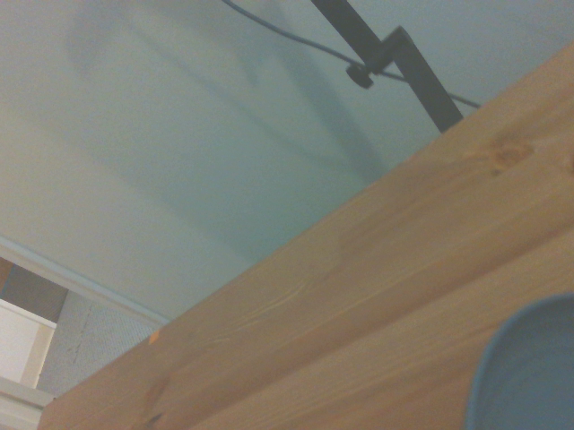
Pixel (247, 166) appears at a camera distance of 91 centimeters.
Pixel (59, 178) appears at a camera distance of 93 centimeters.
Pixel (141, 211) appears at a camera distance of 99 centimeters.
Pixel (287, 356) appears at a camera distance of 52 centimeters.
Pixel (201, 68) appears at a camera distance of 78 centimeters.
